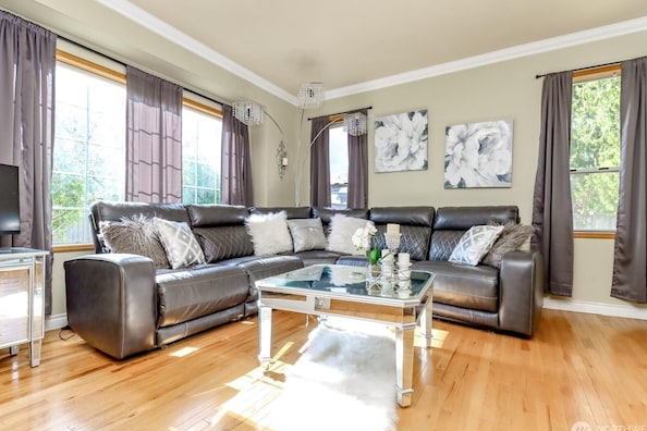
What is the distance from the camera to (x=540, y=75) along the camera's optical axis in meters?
3.24

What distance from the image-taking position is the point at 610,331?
100.0 inches

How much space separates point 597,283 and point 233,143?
4.04m

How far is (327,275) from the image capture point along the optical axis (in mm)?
2151

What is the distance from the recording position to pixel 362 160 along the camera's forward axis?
422cm

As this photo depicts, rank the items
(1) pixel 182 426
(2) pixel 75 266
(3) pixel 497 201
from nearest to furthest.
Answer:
(1) pixel 182 426 → (2) pixel 75 266 → (3) pixel 497 201

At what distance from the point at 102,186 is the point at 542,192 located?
13.4ft

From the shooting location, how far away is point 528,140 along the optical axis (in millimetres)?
3312

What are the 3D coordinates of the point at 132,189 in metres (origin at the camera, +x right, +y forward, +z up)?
(-1.71, 2.92, 0.23)

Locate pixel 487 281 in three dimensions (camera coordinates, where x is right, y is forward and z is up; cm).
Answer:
(120, 240, -48)

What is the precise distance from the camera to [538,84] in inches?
129

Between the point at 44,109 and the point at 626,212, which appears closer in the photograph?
the point at 44,109

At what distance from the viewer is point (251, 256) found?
324 centimetres

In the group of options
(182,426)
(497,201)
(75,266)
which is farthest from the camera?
(497,201)

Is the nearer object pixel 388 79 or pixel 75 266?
pixel 75 266

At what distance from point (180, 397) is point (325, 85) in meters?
3.77

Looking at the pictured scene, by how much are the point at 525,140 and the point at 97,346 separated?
3.98 m

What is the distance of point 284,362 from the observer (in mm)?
1899

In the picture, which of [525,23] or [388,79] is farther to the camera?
[388,79]

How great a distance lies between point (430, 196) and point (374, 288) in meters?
2.39

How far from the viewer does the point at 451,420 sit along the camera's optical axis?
1.38 meters

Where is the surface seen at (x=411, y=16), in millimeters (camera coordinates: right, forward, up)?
(739, 2763, 1678)

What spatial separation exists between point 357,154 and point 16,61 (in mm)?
3254
